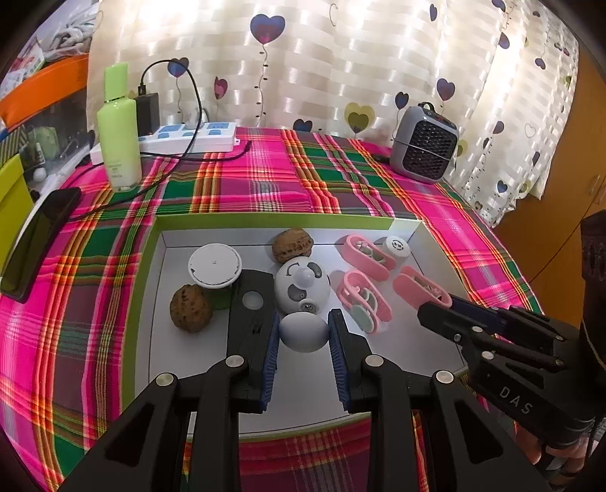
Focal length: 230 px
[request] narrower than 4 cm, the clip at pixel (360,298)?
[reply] Yes
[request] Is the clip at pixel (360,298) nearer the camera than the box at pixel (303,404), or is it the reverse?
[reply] The box
